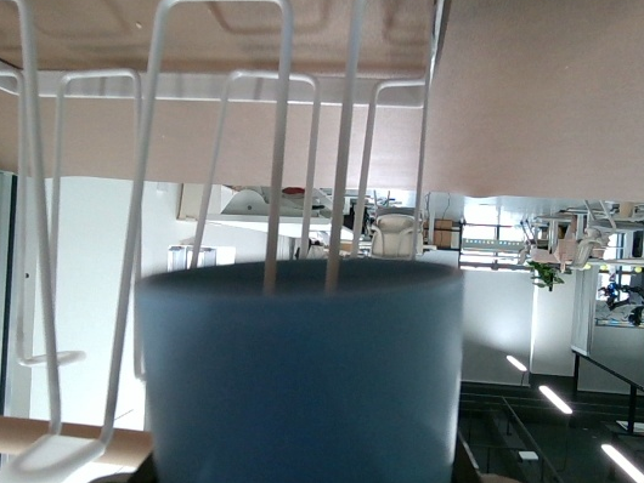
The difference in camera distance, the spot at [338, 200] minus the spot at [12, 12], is -4.1cm.
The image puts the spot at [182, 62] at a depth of 22.8cm.
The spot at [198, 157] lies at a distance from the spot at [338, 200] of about 34.6cm.
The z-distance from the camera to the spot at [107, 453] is 30.9cm.
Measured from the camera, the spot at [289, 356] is 9.0cm away.
